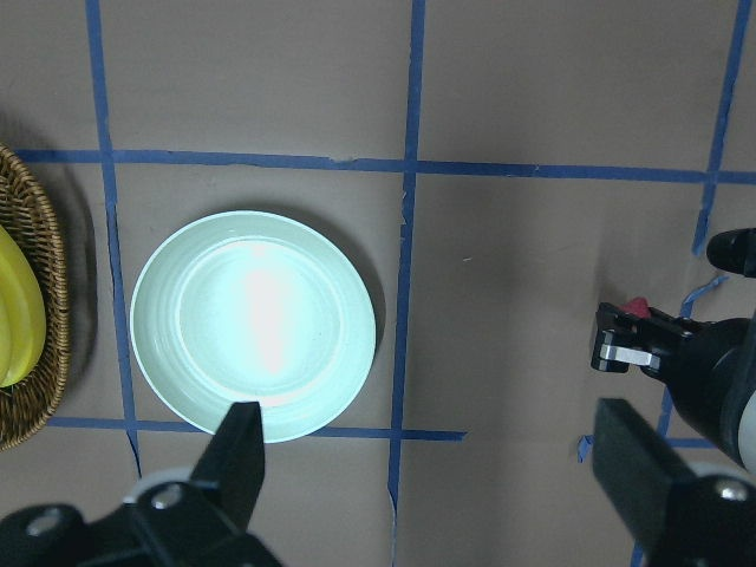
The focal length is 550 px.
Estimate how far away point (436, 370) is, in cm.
48.2
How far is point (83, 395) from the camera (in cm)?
48.8
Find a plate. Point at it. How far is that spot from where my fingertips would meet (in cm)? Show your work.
Where the fingertips would meet: at (427, 415), depth ≈ 15.9 cm
Plate: at (251, 310), depth ≈ 45.9 cm
Ahead = object depth - fingertip depth = 45.9 - 15.9 = 30.0 cm
Right of the fingertips ≈ -12.5 cm
Down from the fingertips ≈ -1.4 cm
Distance = √(ahead² + right² + down²) = √(30.0² + (-12.5)² + (-1.4)²) = 32.5 cm
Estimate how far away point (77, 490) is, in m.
0.516
